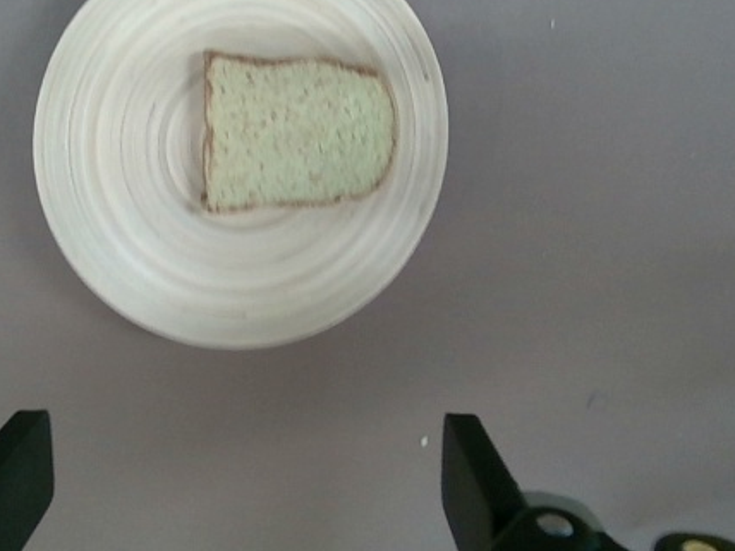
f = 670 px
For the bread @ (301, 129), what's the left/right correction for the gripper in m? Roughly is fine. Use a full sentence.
The lateral move that lines the hand up with the bread @ (301, 129) is 0.02m right.
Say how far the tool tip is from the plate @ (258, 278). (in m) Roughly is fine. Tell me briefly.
Straight-line range from the fingertips to the plate: 0.36m.
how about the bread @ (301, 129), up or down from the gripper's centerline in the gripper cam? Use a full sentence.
To be aimed dead at the bread @ (301, 129), I should move in my camera view up.
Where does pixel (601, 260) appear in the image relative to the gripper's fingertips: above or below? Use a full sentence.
Pixel (601, 260) appears above the gripper's fingertips in the image.
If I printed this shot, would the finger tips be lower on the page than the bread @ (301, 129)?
Yes.
